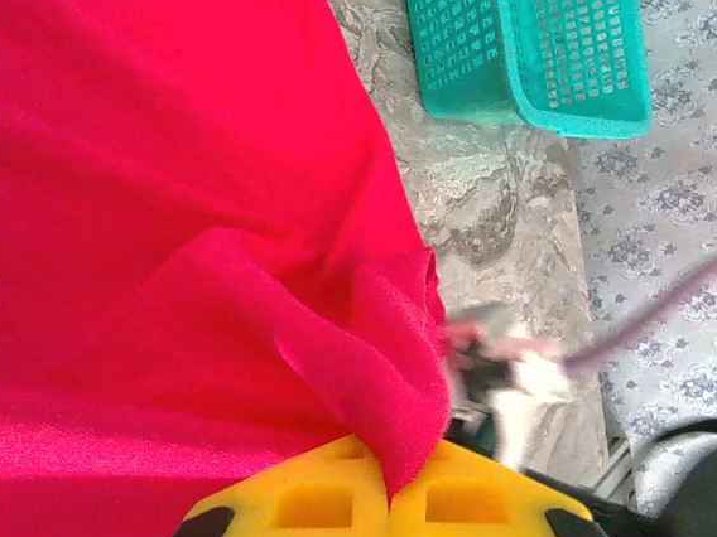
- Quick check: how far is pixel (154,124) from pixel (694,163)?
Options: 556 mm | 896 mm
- 556 mm
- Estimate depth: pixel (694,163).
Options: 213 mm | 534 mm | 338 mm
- 534 mm
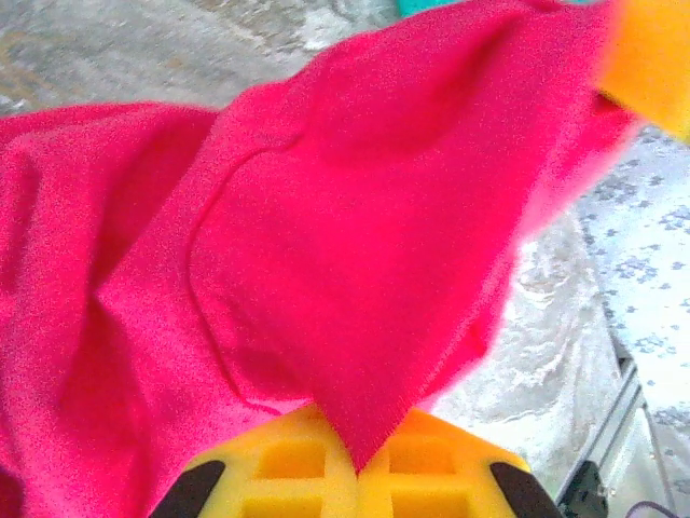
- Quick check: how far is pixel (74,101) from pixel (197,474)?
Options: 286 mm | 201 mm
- 201 mm
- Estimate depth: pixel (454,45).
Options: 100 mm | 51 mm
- 100 mm
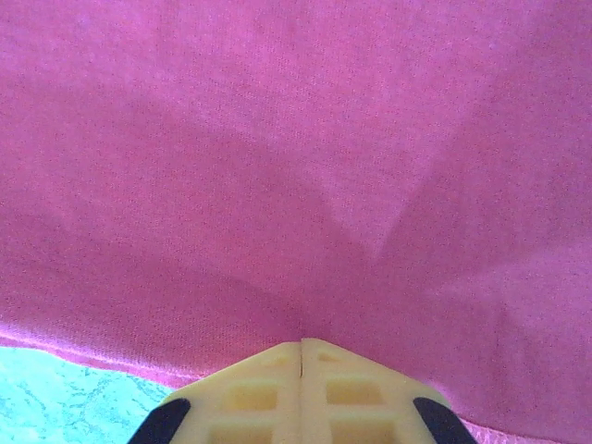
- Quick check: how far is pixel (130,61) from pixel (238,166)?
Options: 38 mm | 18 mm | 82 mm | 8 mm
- 38 mm
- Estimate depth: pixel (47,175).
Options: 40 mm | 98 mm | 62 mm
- 98 mm
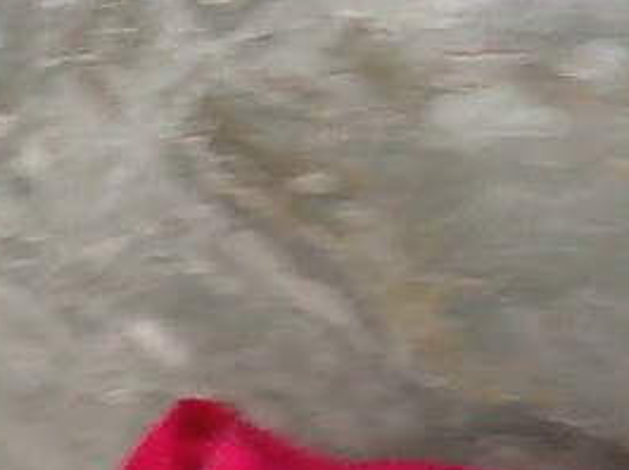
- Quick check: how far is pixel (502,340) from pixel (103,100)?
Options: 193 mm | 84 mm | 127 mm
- 193 mm
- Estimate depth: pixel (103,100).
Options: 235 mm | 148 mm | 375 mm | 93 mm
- 375 mm
